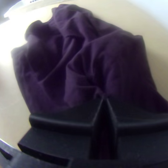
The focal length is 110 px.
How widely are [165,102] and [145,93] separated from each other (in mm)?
42

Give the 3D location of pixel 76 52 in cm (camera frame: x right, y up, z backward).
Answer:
(-1.5, 5.9, -19.5)

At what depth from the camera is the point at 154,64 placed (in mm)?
203

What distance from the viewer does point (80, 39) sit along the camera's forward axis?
0.680 feet

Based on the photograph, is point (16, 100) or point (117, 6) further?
point (117, 6)

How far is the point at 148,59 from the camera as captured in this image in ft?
0.685

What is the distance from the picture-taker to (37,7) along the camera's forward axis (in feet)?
1.226

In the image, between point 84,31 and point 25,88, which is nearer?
point 25,88

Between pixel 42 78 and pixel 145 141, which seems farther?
pixel 42 78

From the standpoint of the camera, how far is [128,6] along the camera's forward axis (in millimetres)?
355

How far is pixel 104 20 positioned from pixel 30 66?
0.833 ft

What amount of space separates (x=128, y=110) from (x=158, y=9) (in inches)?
27.18

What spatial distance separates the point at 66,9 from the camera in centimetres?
26.2

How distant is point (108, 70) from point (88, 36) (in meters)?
0.101

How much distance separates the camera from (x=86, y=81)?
0.500 ft

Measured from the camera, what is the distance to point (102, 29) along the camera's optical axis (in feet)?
0.769

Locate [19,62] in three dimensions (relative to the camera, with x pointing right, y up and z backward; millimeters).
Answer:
(-144, 41, -199)
